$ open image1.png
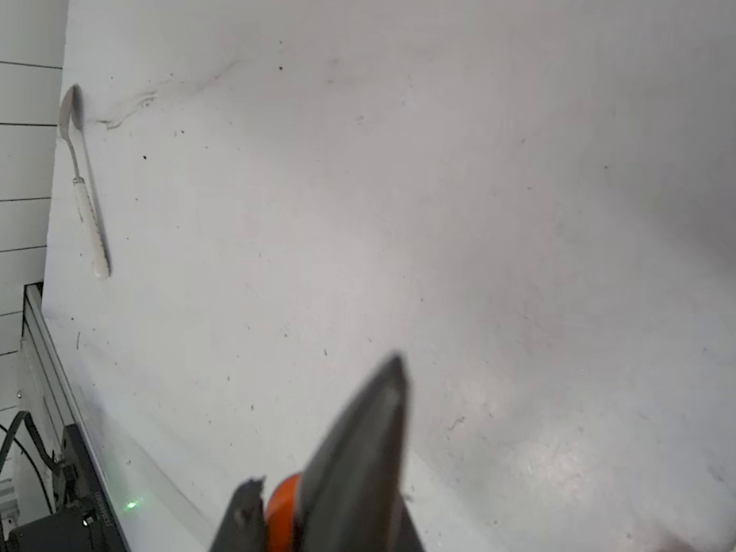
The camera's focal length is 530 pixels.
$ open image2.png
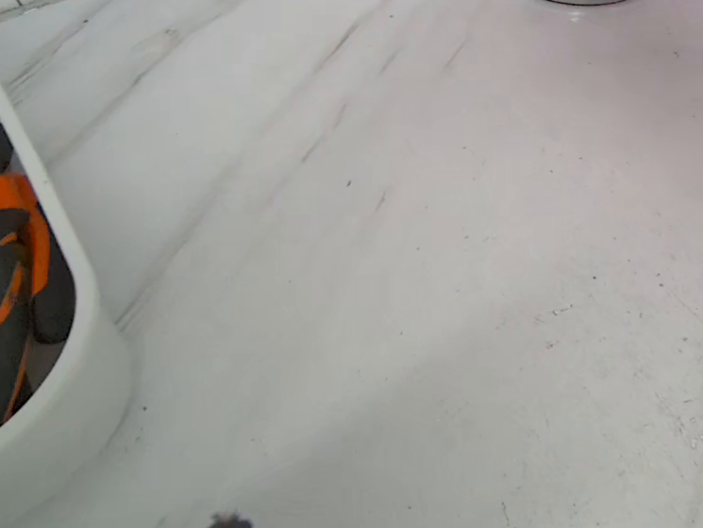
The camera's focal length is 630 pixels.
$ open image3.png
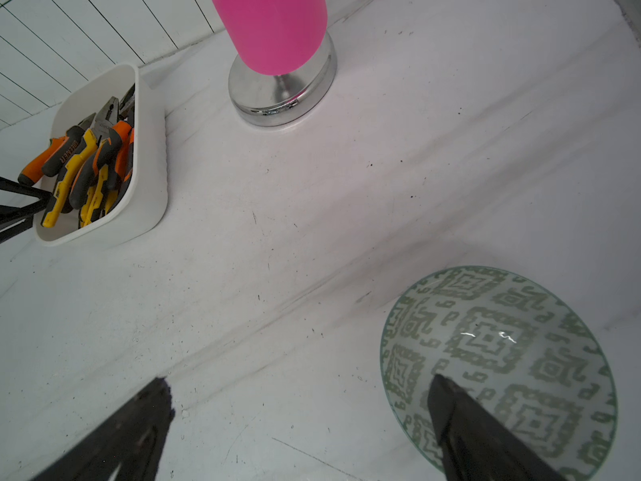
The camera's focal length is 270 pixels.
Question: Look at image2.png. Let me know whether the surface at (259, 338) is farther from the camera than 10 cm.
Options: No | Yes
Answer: Yes

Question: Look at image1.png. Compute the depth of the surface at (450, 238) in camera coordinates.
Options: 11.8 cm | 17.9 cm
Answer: 17.9 cm

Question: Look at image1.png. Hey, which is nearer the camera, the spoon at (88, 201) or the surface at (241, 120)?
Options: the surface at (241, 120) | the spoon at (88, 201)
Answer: the surface at (241, 120)

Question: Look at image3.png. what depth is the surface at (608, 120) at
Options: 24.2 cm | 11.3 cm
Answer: 24.2 cm

